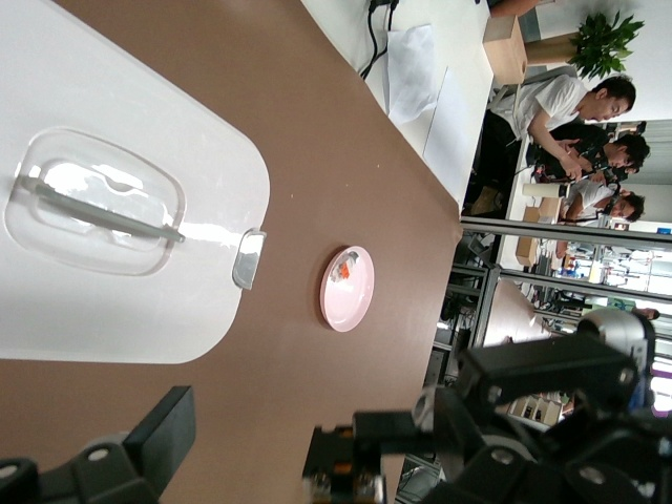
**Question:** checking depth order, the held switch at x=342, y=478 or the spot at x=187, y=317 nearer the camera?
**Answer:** The held switch at x=342, y=478 is nearer the lens.

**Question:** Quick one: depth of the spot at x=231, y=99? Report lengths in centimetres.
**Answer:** It's roughly 56.8 centimetres from the lens.

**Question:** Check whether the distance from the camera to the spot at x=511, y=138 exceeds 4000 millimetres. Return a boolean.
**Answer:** False

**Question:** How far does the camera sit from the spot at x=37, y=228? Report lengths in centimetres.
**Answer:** Around 27.6 centimetres.

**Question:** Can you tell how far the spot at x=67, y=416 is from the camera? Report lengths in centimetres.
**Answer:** 45.1 centimetres or so.

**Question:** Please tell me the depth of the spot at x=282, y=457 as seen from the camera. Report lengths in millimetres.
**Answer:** I'd say 782 millimetres.

